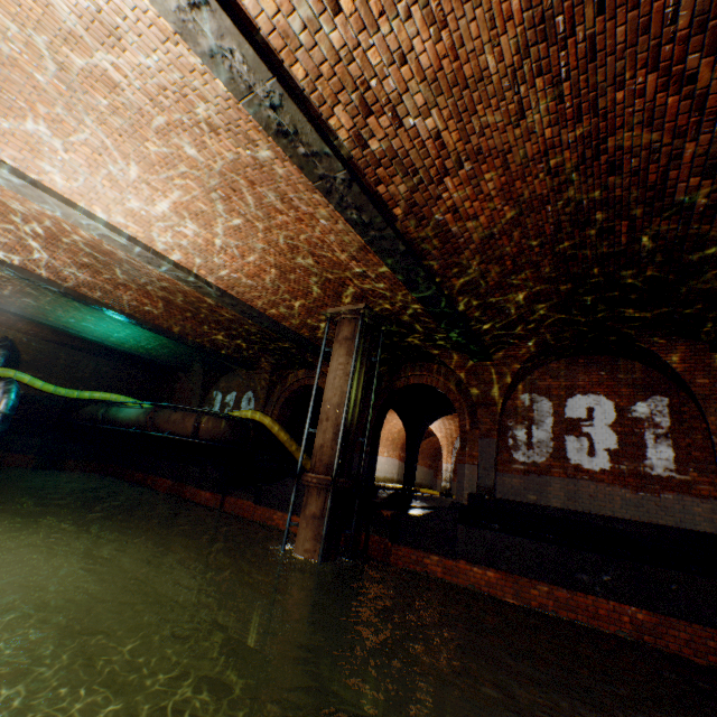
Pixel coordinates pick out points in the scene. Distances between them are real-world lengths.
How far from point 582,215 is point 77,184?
8.09 metres

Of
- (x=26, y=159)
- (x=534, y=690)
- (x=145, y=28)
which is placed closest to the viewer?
(x=145, y=28)

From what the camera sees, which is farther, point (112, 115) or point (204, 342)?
point (204, 342)

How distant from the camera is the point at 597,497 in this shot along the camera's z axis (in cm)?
870

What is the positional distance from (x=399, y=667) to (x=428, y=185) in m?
9.54

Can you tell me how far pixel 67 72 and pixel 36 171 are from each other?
221 cm

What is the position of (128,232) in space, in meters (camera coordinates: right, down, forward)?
(-4.52, -2.47, 7.03)

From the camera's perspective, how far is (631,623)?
20.0 ft

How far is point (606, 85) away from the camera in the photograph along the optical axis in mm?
3617

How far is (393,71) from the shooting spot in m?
3.70

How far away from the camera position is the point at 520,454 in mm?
9953

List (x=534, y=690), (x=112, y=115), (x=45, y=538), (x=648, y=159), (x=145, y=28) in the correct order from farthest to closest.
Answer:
1. (x=45, y=538)
2. (x=534, y=690)
3. (x=112, y=115)
4. (x=648, y=159)
5. (x=145, y=28)

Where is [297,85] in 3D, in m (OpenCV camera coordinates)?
(-0.65, -2.89, 3.79)

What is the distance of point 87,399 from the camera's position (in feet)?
53.6

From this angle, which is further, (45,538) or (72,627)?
(45,538)

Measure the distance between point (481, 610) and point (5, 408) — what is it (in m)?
16.1

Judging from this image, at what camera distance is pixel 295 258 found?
7.58 meters

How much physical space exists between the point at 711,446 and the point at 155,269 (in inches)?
526

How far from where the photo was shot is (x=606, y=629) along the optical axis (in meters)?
6.25

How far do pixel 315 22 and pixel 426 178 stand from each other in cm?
214

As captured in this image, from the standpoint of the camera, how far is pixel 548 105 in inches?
154

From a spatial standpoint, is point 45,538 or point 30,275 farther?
point 45,538

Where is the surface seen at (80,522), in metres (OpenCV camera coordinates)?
(-12.85, 7.58, 16.55)
